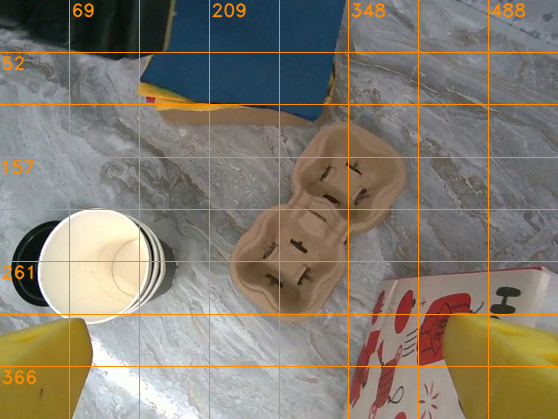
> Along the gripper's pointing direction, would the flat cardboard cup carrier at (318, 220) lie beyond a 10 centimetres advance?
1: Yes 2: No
1
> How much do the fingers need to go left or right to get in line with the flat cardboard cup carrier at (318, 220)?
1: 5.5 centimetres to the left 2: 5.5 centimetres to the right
2
